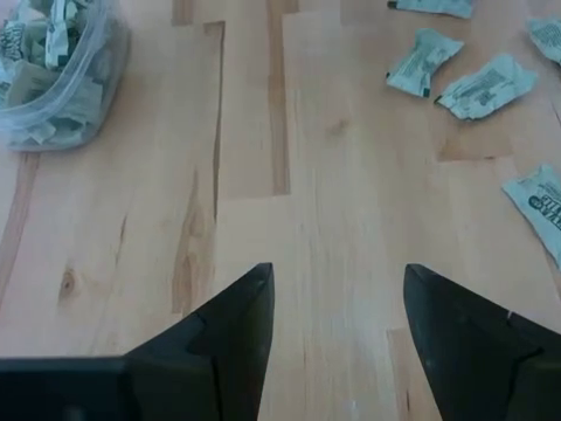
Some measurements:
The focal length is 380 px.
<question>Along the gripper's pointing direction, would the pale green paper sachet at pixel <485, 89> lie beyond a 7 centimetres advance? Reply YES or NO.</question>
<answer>YES</answer>
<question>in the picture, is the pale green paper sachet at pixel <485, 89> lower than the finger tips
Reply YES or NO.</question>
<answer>NO</answer>
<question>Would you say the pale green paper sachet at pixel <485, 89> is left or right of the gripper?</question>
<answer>right</answer>
